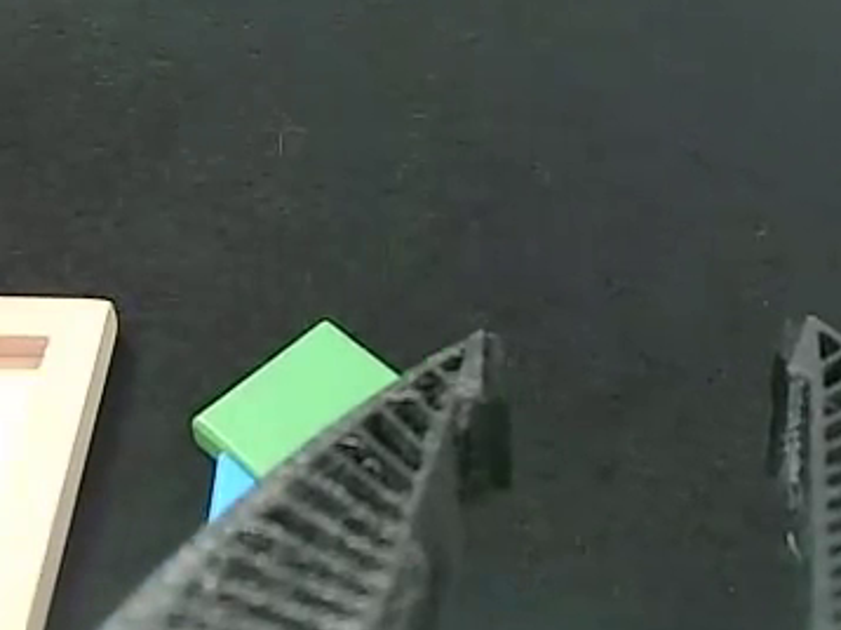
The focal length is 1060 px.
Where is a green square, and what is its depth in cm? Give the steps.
Location: (299, 393)
Edge pixels: (222, 452), (361, 348)
Size in the image = √((361 − 222)² + (452 − 348)²) = 174 px
Physical size ≈ 3.2 cm
Depth = focal length × physical size ÷ size in the image = 1060 × 3.2 ÷ 174 = 19.5 cm
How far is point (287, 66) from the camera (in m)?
0.274
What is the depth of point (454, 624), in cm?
18.6
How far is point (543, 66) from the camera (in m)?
0.289
